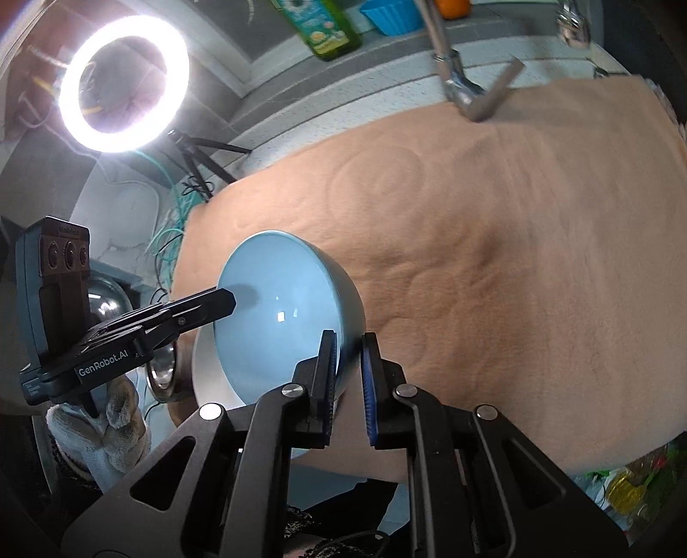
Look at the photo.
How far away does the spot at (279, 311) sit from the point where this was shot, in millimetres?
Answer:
173
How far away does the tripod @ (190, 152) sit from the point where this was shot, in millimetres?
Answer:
402
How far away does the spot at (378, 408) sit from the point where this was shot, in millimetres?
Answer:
73
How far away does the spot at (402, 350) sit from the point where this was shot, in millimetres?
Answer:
223
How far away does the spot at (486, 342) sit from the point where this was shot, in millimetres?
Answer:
190
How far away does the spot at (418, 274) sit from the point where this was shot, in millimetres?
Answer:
237
